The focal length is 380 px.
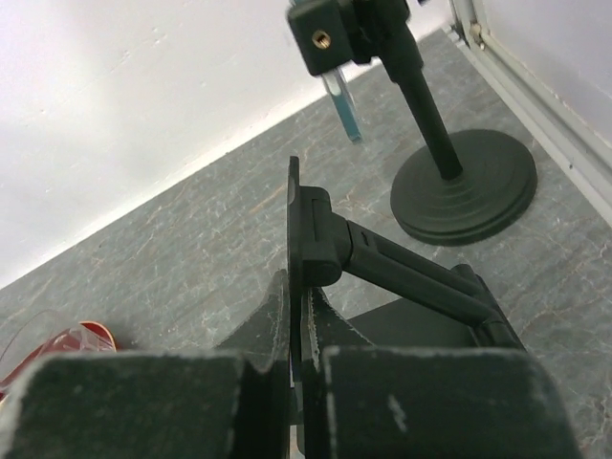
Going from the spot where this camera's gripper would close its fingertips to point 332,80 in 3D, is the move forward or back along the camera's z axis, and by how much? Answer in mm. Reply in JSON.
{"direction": "forward", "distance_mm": 57}

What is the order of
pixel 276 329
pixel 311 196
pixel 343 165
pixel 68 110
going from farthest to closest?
pixel 68 110 > pixel 343 165 > pixel 311 196 > pixel 276 329

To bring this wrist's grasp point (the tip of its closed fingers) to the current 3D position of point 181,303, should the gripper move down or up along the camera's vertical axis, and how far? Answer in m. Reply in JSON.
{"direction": "down", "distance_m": 0.063}

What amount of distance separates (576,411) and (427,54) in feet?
1.317

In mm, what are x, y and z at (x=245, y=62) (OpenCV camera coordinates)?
(-84, -238, 527)

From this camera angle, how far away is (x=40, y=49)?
0.503m

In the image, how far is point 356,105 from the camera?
470 mm

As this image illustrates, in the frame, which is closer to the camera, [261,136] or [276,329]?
[276,329]

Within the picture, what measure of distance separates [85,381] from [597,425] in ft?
0.779

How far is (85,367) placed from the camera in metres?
0.034

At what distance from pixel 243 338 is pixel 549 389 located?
6.5cm

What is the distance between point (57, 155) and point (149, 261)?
27.7cm

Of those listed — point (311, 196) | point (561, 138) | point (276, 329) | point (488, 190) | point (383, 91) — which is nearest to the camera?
point (276, 329)

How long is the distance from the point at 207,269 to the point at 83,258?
14.20 inches

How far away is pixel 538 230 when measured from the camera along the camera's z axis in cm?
25.4

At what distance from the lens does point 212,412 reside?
0.104 ft

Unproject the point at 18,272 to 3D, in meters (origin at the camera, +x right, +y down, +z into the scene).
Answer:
(-0.641, 0.093, 0.829)

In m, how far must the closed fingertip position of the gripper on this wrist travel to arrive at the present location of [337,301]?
0.170

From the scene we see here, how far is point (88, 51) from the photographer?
507 millimetres

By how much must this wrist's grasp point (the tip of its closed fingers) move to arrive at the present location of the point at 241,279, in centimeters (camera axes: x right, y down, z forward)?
(-6.4, 3.1, 24.5)

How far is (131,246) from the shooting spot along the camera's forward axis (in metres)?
0.586

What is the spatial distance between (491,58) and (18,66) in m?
0.630

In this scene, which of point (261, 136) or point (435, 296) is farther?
point (261, 136)

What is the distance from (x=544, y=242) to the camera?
24.8 cm

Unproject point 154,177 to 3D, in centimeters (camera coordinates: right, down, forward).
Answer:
(-26.5, -9.4, 66.0)

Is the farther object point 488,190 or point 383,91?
point 383,91

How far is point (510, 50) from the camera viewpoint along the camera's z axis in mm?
431
